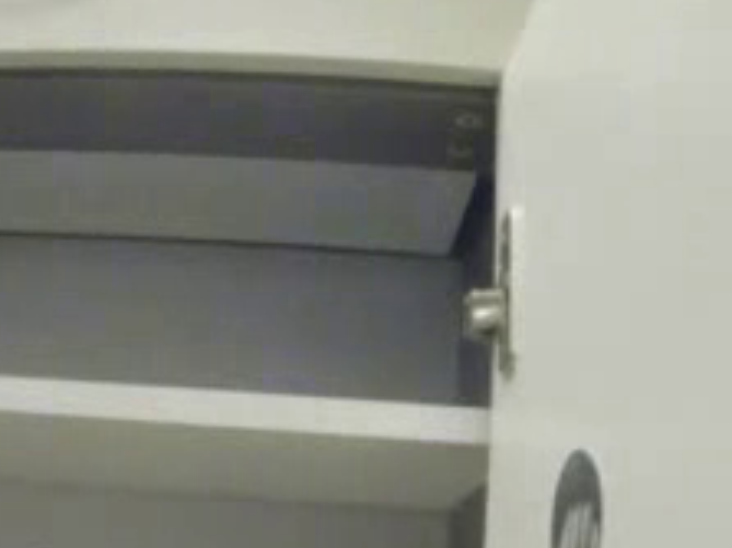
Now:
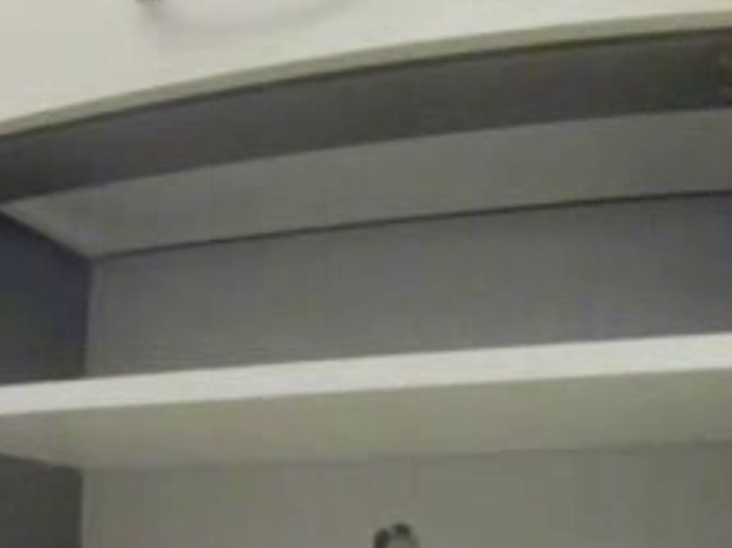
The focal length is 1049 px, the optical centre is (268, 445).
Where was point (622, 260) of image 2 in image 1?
[311, 311]
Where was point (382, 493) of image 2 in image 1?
[29, 517]
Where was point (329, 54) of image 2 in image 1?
[54, 49]
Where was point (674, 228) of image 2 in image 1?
[372, 285]
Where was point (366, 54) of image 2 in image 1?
[91, 55]
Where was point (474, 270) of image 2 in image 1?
[158, 298]
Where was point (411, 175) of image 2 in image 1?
[111, 190]
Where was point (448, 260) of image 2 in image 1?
[133, 284]
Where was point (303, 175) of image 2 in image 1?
out of view
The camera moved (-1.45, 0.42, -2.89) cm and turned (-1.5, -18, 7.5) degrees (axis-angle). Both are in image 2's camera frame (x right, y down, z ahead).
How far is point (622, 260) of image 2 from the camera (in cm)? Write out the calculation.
Same point in image 1: (311, 311)
Lens distortion: too large to triangulate
Depth by eye ≈ 66.3 cm
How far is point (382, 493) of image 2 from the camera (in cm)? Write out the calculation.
Same point in image 1: (29, 517)
Lens distortion: too large to triangulate
Depth by eye ≈ 75.9 cm
